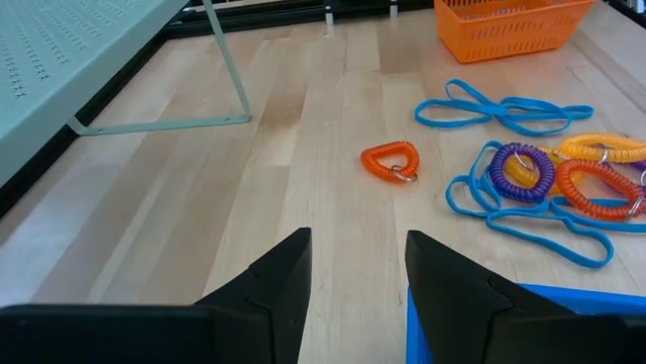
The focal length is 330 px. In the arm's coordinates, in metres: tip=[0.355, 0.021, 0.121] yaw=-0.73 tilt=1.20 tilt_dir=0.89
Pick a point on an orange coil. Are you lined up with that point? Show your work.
Orange coil: at (611, 213)
Spot straight below the gripper: below the picture
Offset right in the picture ≈ 0.178 m
Offset up in the picture ≈ 0.089 m
Picture right, in the arm's axes = (cos(yaw), sin(yaw)) = (cos(-0.73), sin(-0.73)) = (0.745, -0.667)
Picture up, in the arm's axes = (-sin(yaw), cos(yaw)) = (0.667, 0.745)
Move = offset right * picture right + offset up * picture up = 0.178 * (0.745, -0.667) + 0.089 * (0.667, 0.745) = (0.192, -0.052) m
New position = tip + move = (0.355, 0.021) + (0.192, -0.052) = (0.547, -0.031) m
Length of the move = sqrt(0.192^2 + (-0.052)^2) = 0.199 m
Lined up (within 0.02 m)? 0.199 >= 0.02, so no
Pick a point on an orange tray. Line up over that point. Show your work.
Orange tray: at (490, 29)
Spot straight below the gripper: below the picture
Offset right in the picture ≈ 0.176 m
Offset up in the picture ≈ 0.334 m
Picture right, in the arm's axes = (cos(yaw), sin(yaw)) = (cos(-0.73), sin(-0.73)) = (0.745, -0.667)
Picture up, in the arm's axes = (-sin(yaw), cos(yaw)) = (0.667, 0.745)
Move = offset right * picture right + offset up * picture up = 0.176 * (0.745, -0.667) + 0.334 * (0.667, 0.745) = (0.354, 0.131) m
New position = tip + move = (0.355, 0.021) + (0.354, 0.131) = (0.709, 0.152) m
Length of the move = sqrt(0.354^2 + 0.131^2) = 0.377 m
Already lined up (within 0.02 m)? 0.377 >= 0.02, so no
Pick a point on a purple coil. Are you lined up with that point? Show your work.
Purple coil: at (526, 195)
Spot straight below the gripper: below the picture
Offset right in the picture ≈ 0.131 m
Offset up in the picture ≈ 0.112 m
Picture right, in the arm's axes = (cos(yaw), sin(yaw)) = (cos(-0.73), sin(-0.73)) = (0.745, -0.667)
Picture up, in the arm's axes = (-sin(yaw), cos(yaw)) = (0.667, 0.745)
Move = offset right * picture right + offset up * picture up = 0.131 * (0.745, -0.667) + 0.112 * (0.667, 0.745) = (0.172, -0.004) m
New position = tip + move = (0.355, 0.021) + (0.172, -0.004) = (0.527, 0.017) m
Length of the move = sqrt(0.172^2 + (-0.004)^2) = 0.172 m
Lined up (within 0.02 m)? 0.172 >= 0.02, so no
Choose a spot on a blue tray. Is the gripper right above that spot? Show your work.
Blue tray: at (588, 302)
Spot straight below the gripper: below the picture
Offset right in the picture ≈ 0.102 m
Offset up in the picture ≈ 0.007 m
Picture right, in the arm's axes = (cos(yaw), sin(yaw)) = (cos(-0.73), sin(-0.73)) = (0.745, -0.667)
Picture up, in the arm's axes = (-sin(yaw), cos(yaw)) = (0.667, 0.745)
Move = offset right * picture right + offset up * picture up = 0.102 * (0.745, -0.667) + 0.007 * (0.667, 0.745) = (0.081, -0.063) m
New position = tip + move = (0.355, 0.021) + (0.081, -0.063) = (0.436, -0.042) m
Length of the move = sqrt(0.081^2 + (-0.063)^2) = 0.103 m
Lined up (within 0.02 m)? 0.103 >= 0.02, so no
